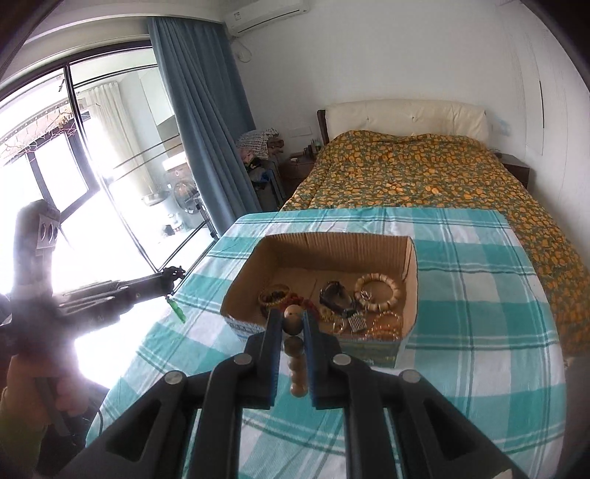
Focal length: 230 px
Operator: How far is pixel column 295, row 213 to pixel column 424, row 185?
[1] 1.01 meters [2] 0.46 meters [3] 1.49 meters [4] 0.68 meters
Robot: [1] 1.01 meters
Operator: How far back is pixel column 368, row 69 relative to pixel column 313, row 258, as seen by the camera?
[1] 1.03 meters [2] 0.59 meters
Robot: [1] 1.03 meters
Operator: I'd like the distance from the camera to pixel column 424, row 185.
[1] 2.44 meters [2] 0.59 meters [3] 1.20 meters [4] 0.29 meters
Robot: [3] 1.20 meters
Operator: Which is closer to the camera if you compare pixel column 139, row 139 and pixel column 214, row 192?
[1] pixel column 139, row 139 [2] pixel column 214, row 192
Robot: [2] pixel column 214, row 192
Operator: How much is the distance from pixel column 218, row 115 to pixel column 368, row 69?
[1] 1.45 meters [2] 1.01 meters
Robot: [1] 1.45 meters
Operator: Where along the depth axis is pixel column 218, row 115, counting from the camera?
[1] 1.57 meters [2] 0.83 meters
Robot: [1] 1.57 meters
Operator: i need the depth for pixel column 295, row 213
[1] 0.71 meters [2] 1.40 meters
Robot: [1] 0.71 meters
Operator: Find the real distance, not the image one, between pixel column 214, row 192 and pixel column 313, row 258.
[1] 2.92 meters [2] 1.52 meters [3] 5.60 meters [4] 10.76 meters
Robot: [2] 1.52 meters
